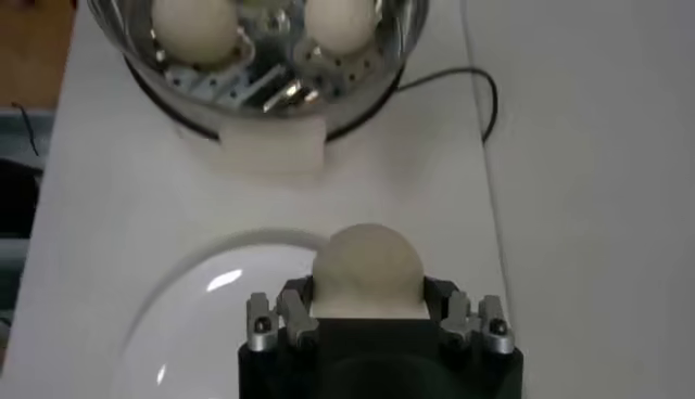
measured distance point (337, 207) to point (321, 170) (cm): 5.6
measured distance point (122, 102) to point (376, 214) (cm): 37.8
measured distance point (415, 33) to point (17, 98) (cm): 147.1
point (122, 102) camera depth (cm): 47.9
less depth (point (415, 33) vs point (442, 335)): point (442, 335)
point (17, 98) depth from viewpoint (cm): 117.9
depth to point (376, 214) (cm): 48.8
